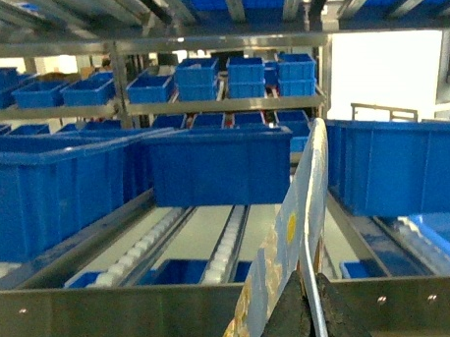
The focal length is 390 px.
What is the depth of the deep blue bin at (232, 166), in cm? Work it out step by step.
True span ≈ 30.1 cm
Opposite edges: (152, 169), (289, 165)
Apparent span = sqrt((289 - 152)^2 + (169 - 165)^2) = 137 px
Depth = focal length * true span / apparent span = 390 * 30.1 / 137 = 85.7 cm
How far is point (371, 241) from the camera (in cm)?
59.7
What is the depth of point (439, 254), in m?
0.53
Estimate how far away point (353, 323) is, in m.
0.08
